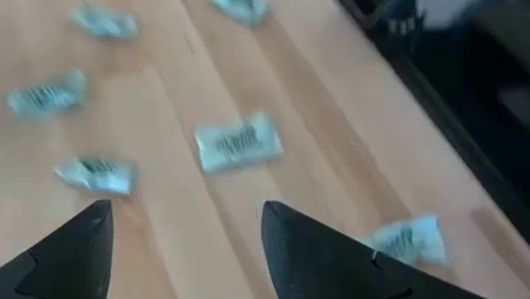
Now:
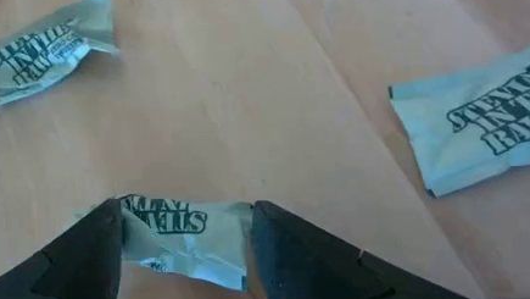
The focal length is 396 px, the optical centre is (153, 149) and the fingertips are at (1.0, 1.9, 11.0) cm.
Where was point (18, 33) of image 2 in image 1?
[39, 85]
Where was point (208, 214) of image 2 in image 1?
[118, 164]
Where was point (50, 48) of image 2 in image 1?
[54, 94]
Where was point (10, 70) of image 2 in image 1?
[33, 102]
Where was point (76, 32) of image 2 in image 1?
[67, 89]
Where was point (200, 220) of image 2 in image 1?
[113, 166]
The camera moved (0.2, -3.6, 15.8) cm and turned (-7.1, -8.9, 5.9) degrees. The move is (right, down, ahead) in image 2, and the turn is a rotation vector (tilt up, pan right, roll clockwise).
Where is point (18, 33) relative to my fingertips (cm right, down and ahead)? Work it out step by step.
Same point in image 1: (39, 85)
Lens distortion: small
Without the rotation = (39, 85) rotated by (7.1, 8.9, -5.9) degrees = (93, 45)
Shift in x = 93 - 18 = 75 px
Pixels from centre = 93 - 153 = -60 px
Depth = (focal length * move right - pixels from centre * move ahead) / shift = (396 * 0.2 - (-60) * 15.8) / 75 = (79.2 - (-948)) / 75 = 1027.2 / 75 = 13.7 cm
Right of the camera = (x - centre x) * depth / focal length = (18 - 153) * 13.7 / 396 = -4.7 cm
Down from the camera = (y - centre y) * depth / focal length = (33 - 149) * 13.7 / 396 = -4.0 cm
From the fingertips = (right, down, depth) - fingertips = (-4.7, -4.0, 13.7) - (1.0, 1.9, 11.0) = (-5.7, -5.9, 2.7) cm
Between the fingers? no
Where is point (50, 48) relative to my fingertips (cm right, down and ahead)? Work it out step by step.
Same point in image 1: (54, 94)
Lens distortion: small
Without the rotation = (54, 94) rotated by (7.1, 8.9, -5.9) degrees = (108, 52)
Shift in x = 108 - 50 = 58 px
Pixels from centre = 108 - 153 = -45 px
Depth = (focal length * move right - pixels from centre * move ahead) / shift = (396 * 0.2 - (-45) * 15.8) / 58 = (79.2 - (-711)) / 58 = 790.2 / 58 = 13.6 cm
Right of the camera = (x - centre x) * depth / focal length = (50 - 153) * 13.6 / 396 = -3.5 cm
Down from the camera = (y - centre y) * depth / focal length = (48 - 149) * 13.6 / 396 = -3.5 cm
From the fingertips = (right, down, depth) - fingertips = (-3.5, -3.5, 13.6) - (1.0, 1.9, 11.0) = (-4.5, -5.4, 2.6) cm
Between the fingers? no
